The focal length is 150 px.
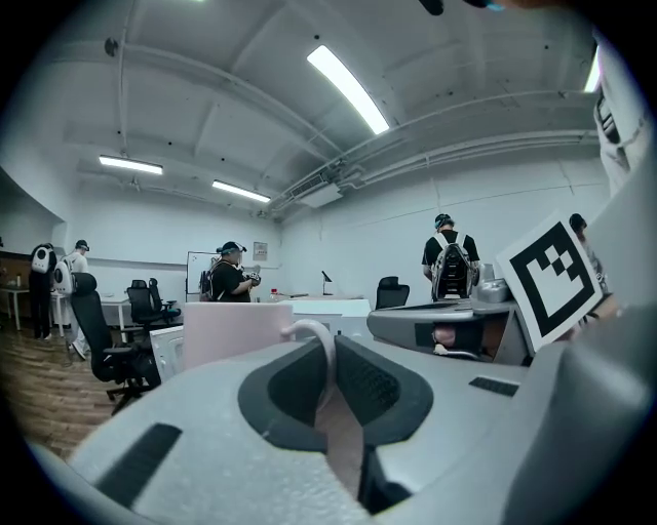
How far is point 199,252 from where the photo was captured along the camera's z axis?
283.7 cm

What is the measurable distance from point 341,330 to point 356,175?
2.73m

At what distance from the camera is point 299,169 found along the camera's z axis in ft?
10.14

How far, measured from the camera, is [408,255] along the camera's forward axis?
2524 millimetres

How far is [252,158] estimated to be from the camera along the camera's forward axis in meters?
2.58

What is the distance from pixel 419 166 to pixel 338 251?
227.5cm

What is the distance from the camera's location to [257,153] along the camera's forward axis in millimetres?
2476

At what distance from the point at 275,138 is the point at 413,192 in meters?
2.61

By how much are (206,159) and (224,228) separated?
180.9 cm

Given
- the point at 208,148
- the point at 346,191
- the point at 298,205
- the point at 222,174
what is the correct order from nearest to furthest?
1. the point at 208,148
2. the point at 222,174
3. the point at 346,191
4. the point at 298,205

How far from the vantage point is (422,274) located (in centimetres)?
235.2

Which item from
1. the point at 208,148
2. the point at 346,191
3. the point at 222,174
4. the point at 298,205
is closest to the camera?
the point at 208,148

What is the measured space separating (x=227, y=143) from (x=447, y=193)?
388.5 cm

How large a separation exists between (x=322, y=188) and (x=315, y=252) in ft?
5.23

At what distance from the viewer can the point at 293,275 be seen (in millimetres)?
4382

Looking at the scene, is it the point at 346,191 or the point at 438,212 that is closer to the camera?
the point at 438,212

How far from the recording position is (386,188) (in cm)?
278.8

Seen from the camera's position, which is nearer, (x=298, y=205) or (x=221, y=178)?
(x=221, y=178)

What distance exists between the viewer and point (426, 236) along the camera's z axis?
91.69 inches

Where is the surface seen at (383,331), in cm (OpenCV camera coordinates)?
(5.3, 6.9, 13.8)

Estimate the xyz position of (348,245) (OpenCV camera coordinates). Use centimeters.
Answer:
(43.3, -32.7, 330.3)

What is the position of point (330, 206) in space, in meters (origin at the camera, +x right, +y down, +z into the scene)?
(0.040, -1.335, 3.691)

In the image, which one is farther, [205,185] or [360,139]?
[205,185]
